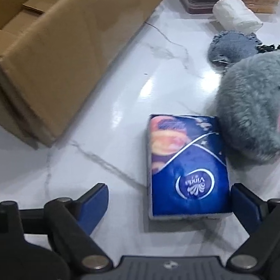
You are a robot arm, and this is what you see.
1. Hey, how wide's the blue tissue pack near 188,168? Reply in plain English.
The breadth of the blue tissue pack near 188,168 is about 4.7 cm.
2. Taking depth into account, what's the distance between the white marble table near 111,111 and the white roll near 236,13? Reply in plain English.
Measured point to point, the white marble table near 111,111 and the white roll near 236,13 are 16.1 cm apart.
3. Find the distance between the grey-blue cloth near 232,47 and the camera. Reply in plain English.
The estimated depth of the grey-blue cloth near 232,47 from the camera is 22.7 cm.
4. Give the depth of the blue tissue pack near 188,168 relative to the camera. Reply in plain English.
The camera sees the blue tissue pack near 188,168 at a depth of 14.6 cm.
